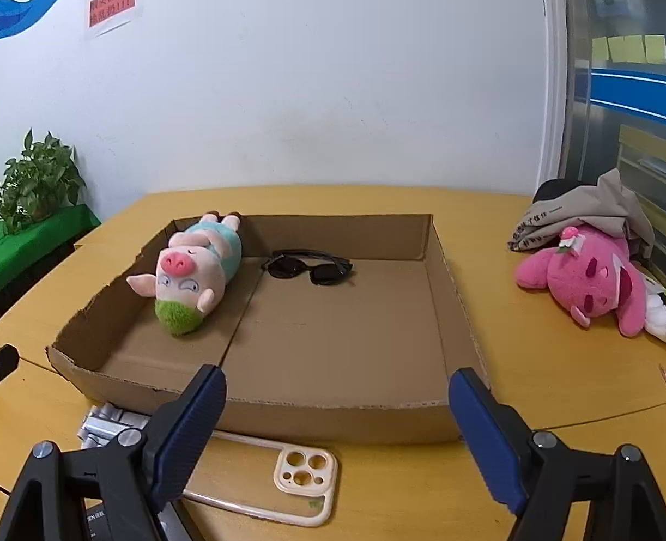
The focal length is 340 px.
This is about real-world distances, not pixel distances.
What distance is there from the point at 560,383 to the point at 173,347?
483mm

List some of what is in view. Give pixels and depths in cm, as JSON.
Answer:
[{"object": "pig toy", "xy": [189, 275], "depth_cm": 38.6}, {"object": "phone case", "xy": [279, 483], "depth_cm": 24.2}, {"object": "cardboard tray", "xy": [334, 417], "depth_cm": 23.9}]

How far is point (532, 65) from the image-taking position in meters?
0.723

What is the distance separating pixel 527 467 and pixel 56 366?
0.409m

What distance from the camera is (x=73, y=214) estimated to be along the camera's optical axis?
1029mm

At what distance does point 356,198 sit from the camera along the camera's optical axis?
2.878 ft

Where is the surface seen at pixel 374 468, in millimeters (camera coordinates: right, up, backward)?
(37, -178, -263)

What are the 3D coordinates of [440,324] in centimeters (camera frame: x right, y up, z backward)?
(13.7, -6.9, -40.9)

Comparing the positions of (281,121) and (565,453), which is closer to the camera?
(565,453)

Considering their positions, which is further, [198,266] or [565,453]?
[198,266]

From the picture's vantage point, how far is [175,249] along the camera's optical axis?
0.402 metres

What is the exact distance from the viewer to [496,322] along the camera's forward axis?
16.74 inches

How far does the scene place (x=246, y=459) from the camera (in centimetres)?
27.1

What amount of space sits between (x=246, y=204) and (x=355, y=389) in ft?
2.188

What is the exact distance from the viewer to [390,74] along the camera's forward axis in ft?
2.655

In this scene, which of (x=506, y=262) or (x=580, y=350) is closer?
(x=580, y=350)

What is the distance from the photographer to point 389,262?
0.557 metres

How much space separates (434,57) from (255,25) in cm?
51.4
